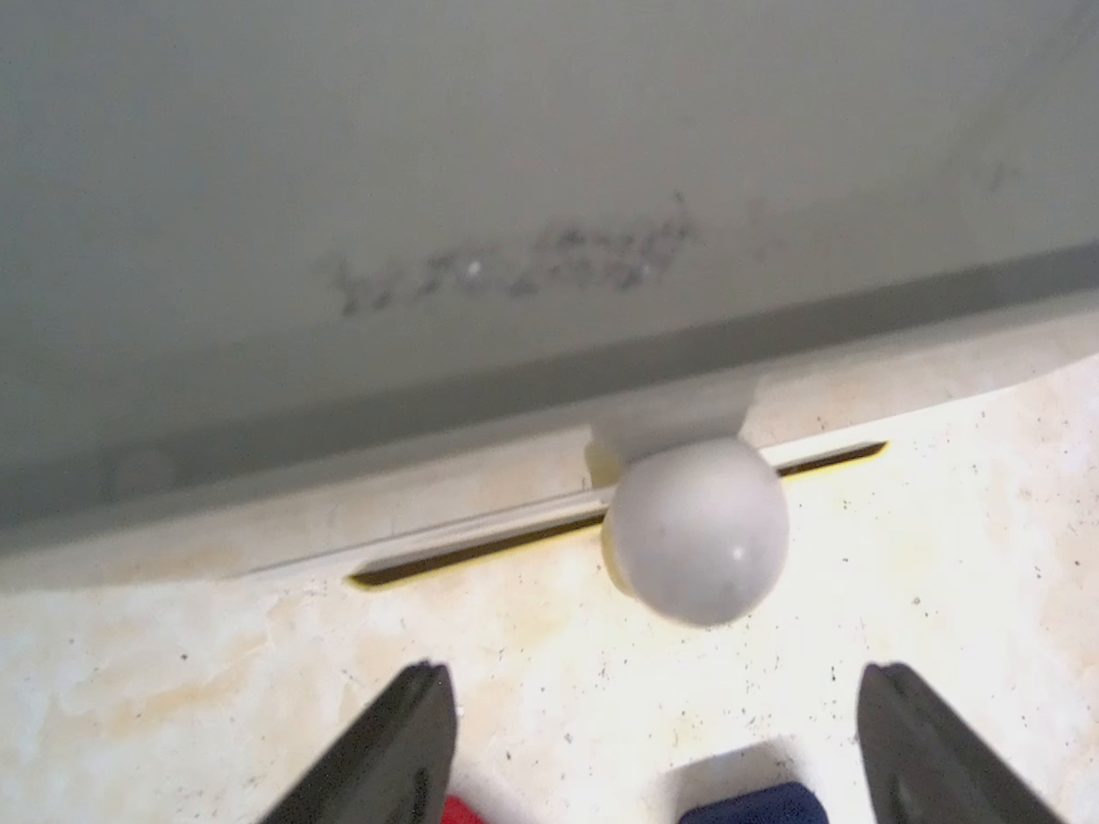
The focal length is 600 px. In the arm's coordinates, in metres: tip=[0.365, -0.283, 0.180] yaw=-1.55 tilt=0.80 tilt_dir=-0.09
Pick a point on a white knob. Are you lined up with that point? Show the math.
White knob: pixel (698, 519)
Spot straight below the gripper: (597, 605)
Gap right in the image ≈ 0.006 m
Gap up in the image ≈ 0.022 m
Image right, in the arm's axes = (cos(yaw), sin(yaw)) = (cos(-1.55), sin(-1.55)) = (0.021, -1.000)
Image up, in the arm's axes = (-sin(yaw), cos(yaw)) = (1.000, 0.021)
Move = gap right × image right + gap up × image up = 0.006 × (0.021, -1.000) + 0.022 × (1.000, 0.021) = (0.022, -0.006) m
New position = tip + move = (0.365, -0.283) + (0.022, -0.006) = (0.387, -0.289) m
Length of the move = √(0.022² + (-0.006)²) = 0.023 m
Lined up (within 0.02 m)? 0.023 ≥ 0.02, so no
